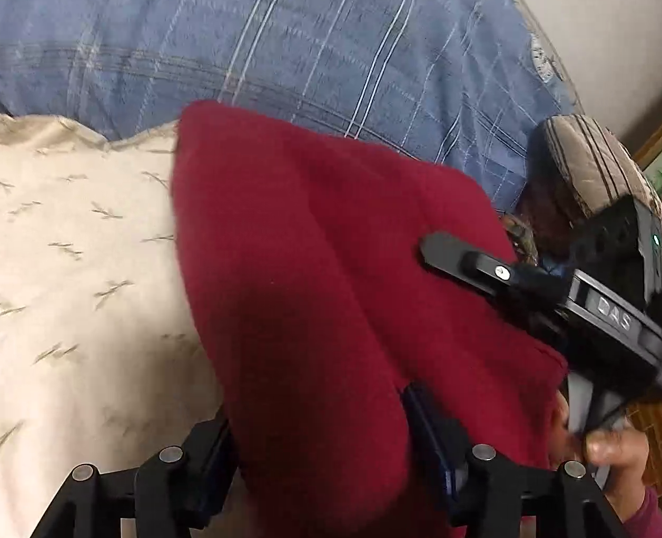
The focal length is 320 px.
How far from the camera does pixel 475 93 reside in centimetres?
40.1

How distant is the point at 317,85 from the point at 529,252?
50.0 centimetres

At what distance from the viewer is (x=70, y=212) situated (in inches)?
7.06

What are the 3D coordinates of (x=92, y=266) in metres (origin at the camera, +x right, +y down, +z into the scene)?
(-0.147, -0.006, 0.162)

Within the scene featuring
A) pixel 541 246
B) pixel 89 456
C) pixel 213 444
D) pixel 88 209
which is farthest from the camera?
pixel 541 246

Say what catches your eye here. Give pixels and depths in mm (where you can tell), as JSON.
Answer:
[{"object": "cream sheet", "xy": [36, 273]}, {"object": "striped cushion", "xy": [588, 156], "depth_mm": 436}, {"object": "red garment", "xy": [325, 288], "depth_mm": 112}, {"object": "blue plaid blanket", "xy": [219, 31]}]

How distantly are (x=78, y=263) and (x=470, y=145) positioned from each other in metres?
0.508

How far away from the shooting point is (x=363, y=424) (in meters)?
0.089

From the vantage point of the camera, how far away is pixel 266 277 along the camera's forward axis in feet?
0.366

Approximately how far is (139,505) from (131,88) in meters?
0.296

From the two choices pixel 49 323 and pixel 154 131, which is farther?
pixel 154 131

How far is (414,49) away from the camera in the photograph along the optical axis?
1.060 feet

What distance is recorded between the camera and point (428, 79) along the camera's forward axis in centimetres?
35.5

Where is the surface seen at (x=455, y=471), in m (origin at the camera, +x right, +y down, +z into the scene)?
(0.032, 0.050, 0.066)

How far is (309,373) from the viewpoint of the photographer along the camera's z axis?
0.095m

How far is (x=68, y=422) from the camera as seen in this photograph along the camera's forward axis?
10.3 cm

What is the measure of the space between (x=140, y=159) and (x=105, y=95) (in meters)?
0.073

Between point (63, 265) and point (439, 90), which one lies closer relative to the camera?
point (63, 265)
